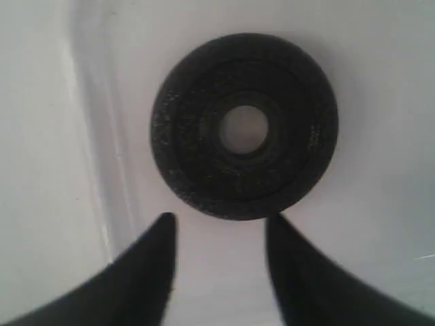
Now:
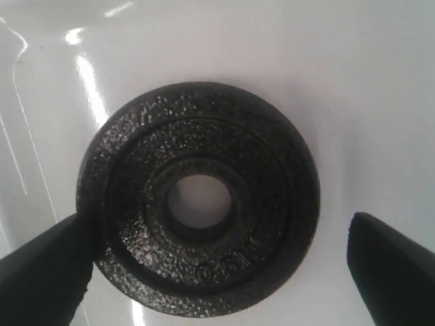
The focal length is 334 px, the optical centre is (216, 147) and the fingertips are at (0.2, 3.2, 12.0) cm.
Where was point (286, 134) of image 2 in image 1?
[317, 74]
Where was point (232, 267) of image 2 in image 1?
[266, 181]
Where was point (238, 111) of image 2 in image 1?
[281, 56]
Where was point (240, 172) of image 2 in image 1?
[278, 104]
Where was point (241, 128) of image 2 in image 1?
[283, 69]
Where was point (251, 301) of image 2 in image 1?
[282, 206]
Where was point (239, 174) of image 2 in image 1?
[278, 106]
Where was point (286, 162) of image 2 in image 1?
[315, 96]
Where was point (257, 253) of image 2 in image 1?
[287, 170]
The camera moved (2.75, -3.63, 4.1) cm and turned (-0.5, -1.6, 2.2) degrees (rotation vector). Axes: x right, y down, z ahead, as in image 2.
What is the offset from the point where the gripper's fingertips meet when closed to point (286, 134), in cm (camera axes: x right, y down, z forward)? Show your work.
In image 1: (317, 74)
Lens distortion: small
With the camera's turn undone = (317, 74) rotated by (0.5, 1.6, -2.2) degrees = (325, 66)
Shift in y = 66 - 134 = -68 px
Pixels from centre = 66 - 147 = -81 px
Depth = (focal length · move down - pixels from centre · move ahead) / shift = (334 · (-3.63) - (-81) · 4.1) / (-68) = (-1212.42 - (-332.1)) / (-68) = -880.32 / (-68) = 12.9 cm
Right of the camera = (x - centre x) · depth / focal length = (286 - 216) · 12.9 / 334 = 2.7 cm
Down from the camera = (y - centre y) · depth / focal length = (134 - 147) · 12.9 / 334 = -0.5 cm
From the fingertips = (right, down, depth) - fingertips = (2.7, -0.5, 12.9) - (0.2, 3.2, 12.0) = (2.5, -3.7, 0.9) cm
Between the fingers? no
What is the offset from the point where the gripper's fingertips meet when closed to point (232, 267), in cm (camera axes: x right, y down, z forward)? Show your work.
In image 1: (266, 181)
Lens distortion: small
With the camera's turn undone = (266, 181) rotated by (0.5, 1.6, -2.2) degrees = (277, 176)
Shift in y = 176 - 267 = -91 px
Pixels from centre = 176 - 147 = 29 px
Depth = (focal length · move down - pixels from centre · move ahead) / shift = (334 · (-3.63) - 29 · 4.1) / (-91) = (-1212.42 - 118.9) / (-91) = -1331.32 / (-91) = 14.6 cm
Right of the camera = (x - centre x) · depth / focal length = (232 - 216) · 14.6 / 334 = 0.7 cm
Down from the camera = (y - centre y) · depth / focal length = (267 - 147) · 14.6 / 334 = 5.2 cm
From the fingertips = (right, down, depth) - fingertips = (0.7, 5.2, 14.6) - (0.2, 3.2, 12.0) = (0.5, 2.0, 2.6) cm
Between the fingers? no
